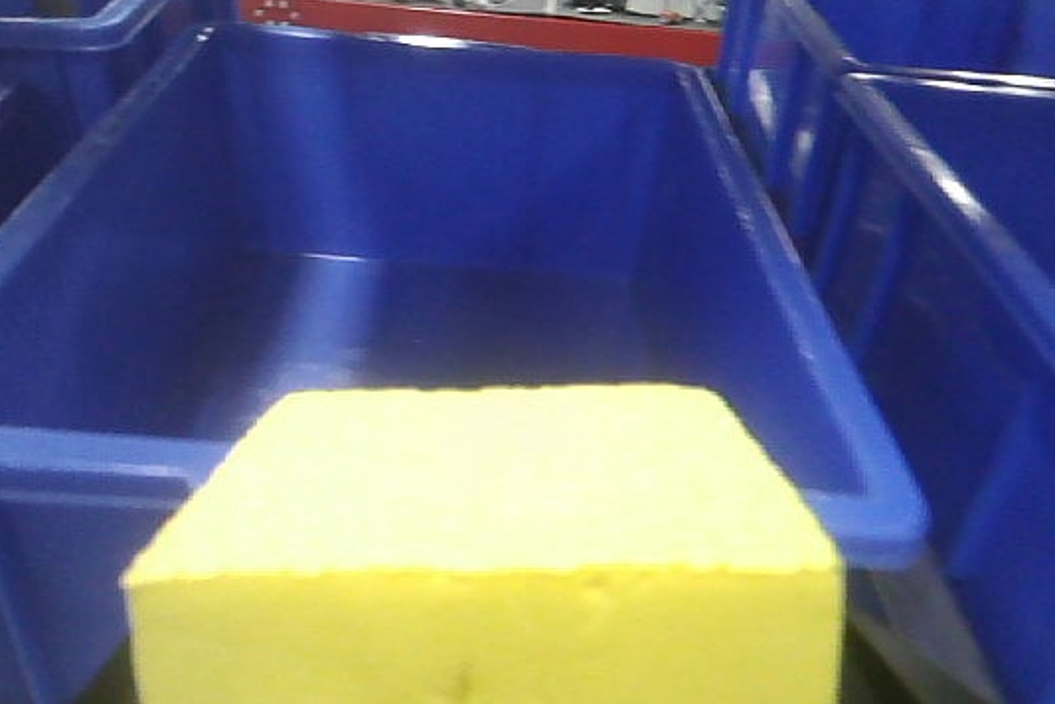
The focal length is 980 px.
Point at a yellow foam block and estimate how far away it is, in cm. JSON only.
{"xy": [490, 649], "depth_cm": 7.4}
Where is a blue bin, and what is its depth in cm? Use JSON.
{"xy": [971, 273], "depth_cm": 51.0}
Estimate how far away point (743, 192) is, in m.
0.528
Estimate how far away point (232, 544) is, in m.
0.075
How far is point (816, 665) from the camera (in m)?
0.078
